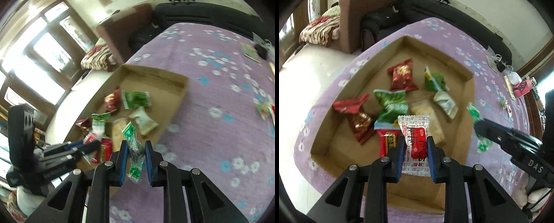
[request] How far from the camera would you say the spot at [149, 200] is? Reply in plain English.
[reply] The spot at [149, 200] appears at a camera distance of 0.14 meters.
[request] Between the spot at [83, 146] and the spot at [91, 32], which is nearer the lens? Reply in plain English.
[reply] Out of the spot at [91, 32] and the spot at [83, 146], closest to the camera is the spot at [83, 146].
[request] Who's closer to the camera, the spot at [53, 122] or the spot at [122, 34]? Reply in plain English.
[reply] In this photo, of the spot at [53, 122] and the spot at [122, 34], the one closer to the camera is the spot at [122, 34].
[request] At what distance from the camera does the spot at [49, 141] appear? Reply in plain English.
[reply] Measured from the camera, the spot at [49, 141] is 1.85 meters away.
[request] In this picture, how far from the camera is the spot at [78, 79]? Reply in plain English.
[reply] The spot at [78, 79] appears at a camera distance of 2.48 meters.
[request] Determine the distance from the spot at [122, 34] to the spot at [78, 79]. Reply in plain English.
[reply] The spot at [122, 34] and the spot at [78, 79] are 2.06 meters apart.
